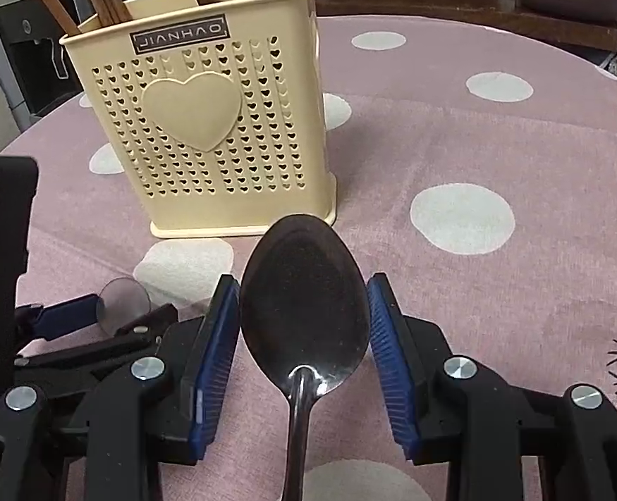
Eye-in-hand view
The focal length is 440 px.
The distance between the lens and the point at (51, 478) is 64mm.
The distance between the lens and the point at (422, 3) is 603mm.
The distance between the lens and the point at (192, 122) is 226mm.
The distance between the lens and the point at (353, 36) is 521mm.
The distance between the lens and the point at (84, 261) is 291mm.
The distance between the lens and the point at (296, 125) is 226mm.
